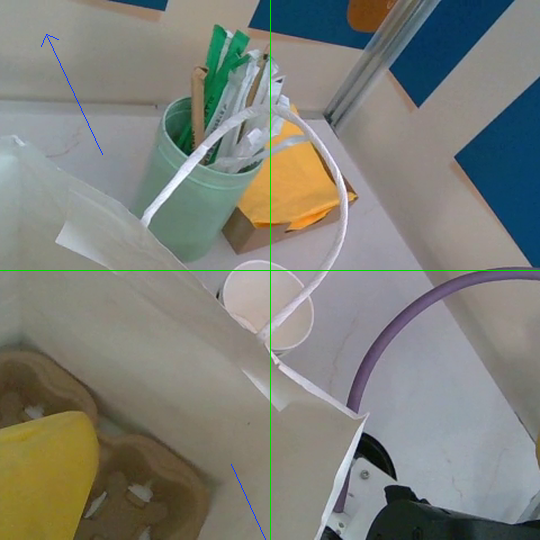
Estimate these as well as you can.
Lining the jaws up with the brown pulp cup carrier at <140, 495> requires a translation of 14.6 centimetres left and 26.1 centimetres down.
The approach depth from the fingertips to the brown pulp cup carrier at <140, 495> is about 18.1 centimetres.
